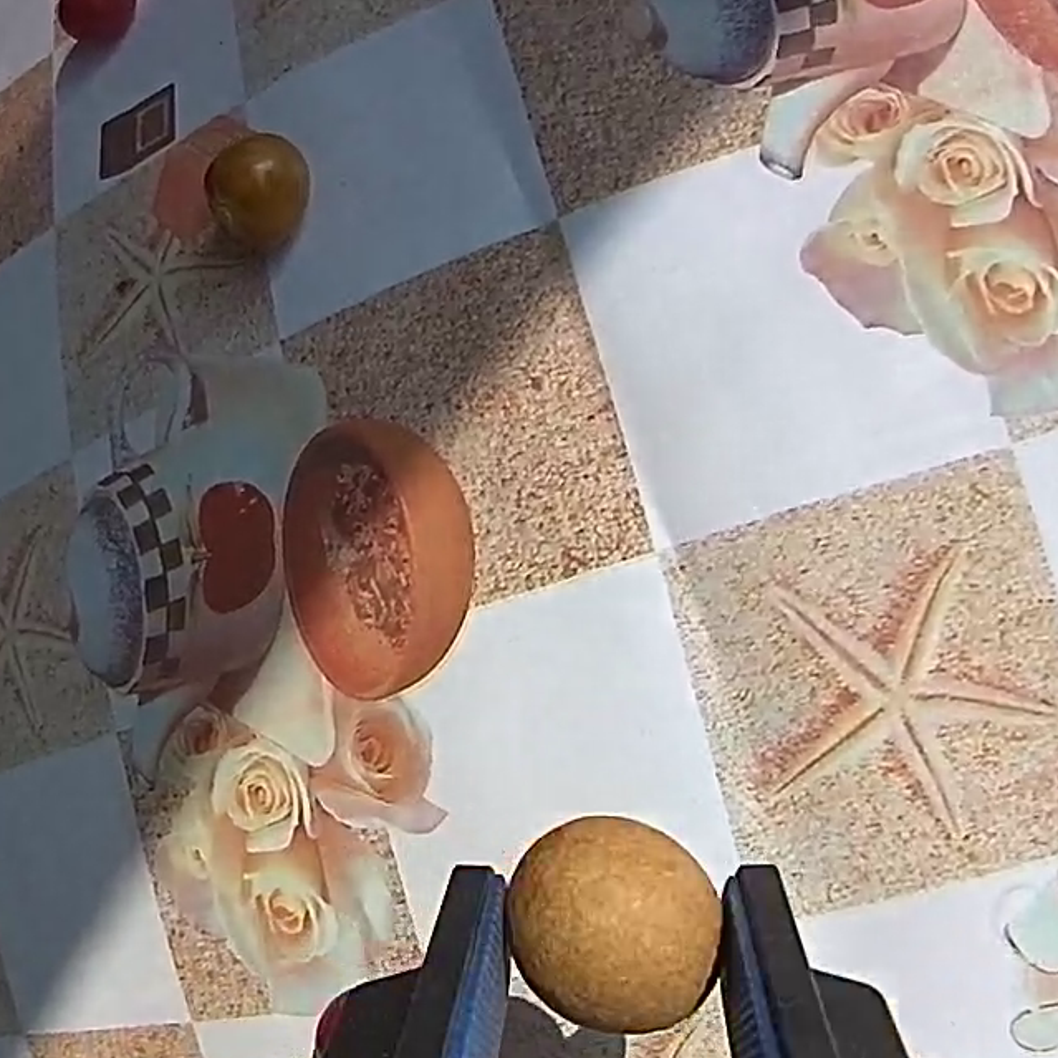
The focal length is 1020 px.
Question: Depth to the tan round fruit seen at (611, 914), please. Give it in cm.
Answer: 11 centimetres

